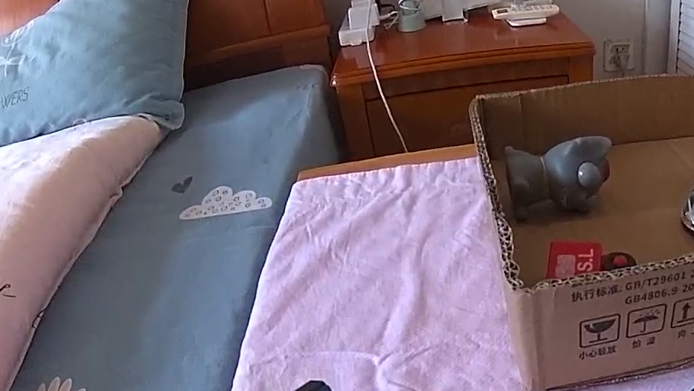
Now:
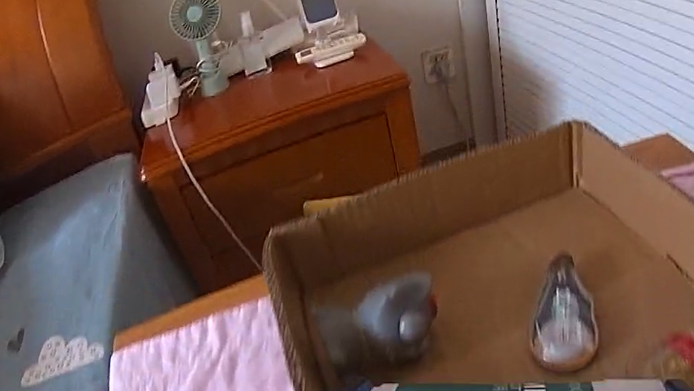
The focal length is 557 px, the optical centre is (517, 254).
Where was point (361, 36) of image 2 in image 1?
[554, 7]
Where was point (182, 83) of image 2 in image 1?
[382, 15]
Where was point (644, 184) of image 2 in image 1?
out of view
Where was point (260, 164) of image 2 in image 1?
[445, 96]
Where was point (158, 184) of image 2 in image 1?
[345, 91]
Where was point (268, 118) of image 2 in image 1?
[461, 56]
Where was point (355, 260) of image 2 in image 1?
[540, 141]
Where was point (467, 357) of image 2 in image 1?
[625, 219]
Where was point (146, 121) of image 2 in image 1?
[342, 39]
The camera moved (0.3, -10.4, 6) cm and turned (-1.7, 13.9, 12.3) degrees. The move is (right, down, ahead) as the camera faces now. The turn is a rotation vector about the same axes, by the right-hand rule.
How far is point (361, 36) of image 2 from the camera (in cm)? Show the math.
Match in image 1: (554, 7)
Lens distortion: too large to triangulate
Depth: about 95.3 cm
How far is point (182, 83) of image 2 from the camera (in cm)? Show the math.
Match in image 1: (382, 15)
Lens distortion: too large to triangulate
Depth: about 87.7 cm
